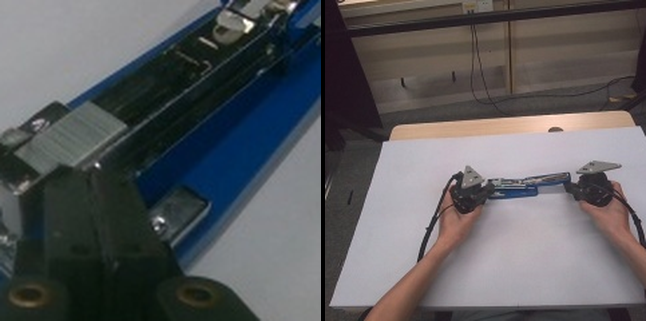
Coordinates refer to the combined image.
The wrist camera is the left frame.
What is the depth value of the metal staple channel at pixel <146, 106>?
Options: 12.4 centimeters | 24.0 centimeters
12.4 centimeters
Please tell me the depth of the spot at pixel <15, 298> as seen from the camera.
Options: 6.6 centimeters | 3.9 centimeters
6.6 centimeters
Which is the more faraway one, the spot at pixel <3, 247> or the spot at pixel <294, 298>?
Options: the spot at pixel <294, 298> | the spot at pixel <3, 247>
the spot at pixel <294, 298>
